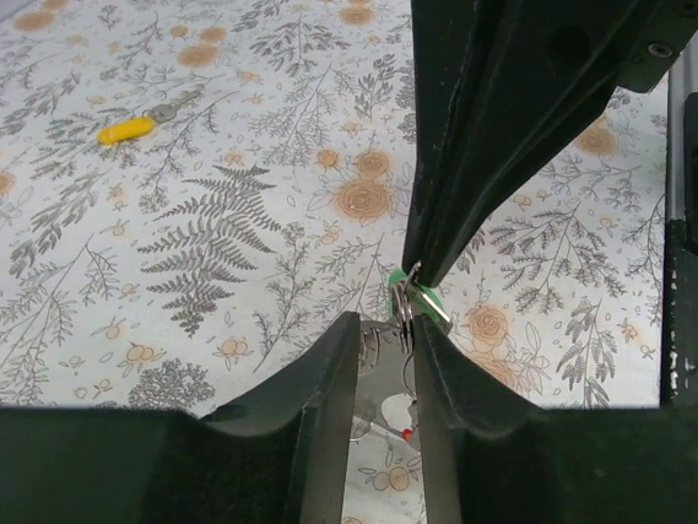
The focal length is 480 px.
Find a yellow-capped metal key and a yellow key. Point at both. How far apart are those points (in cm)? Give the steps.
Yellow-capped metal key: at (160, 114), depth ≈ 43.3 cm
Yellow key: at (135, 127), depth ≈ 41.8 cm
Offset across the image ≈ 2.1 cm
Depth offset = 43.3 - 41.8 = 1.5 cm
Distance = sqrt(offset across the image^2 + depth offset^2) = sqrt(2.1^2 + 1.5^2) = 2.6 cm
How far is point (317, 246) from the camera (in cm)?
35.4
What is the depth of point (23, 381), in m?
0.291
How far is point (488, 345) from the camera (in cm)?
31.2
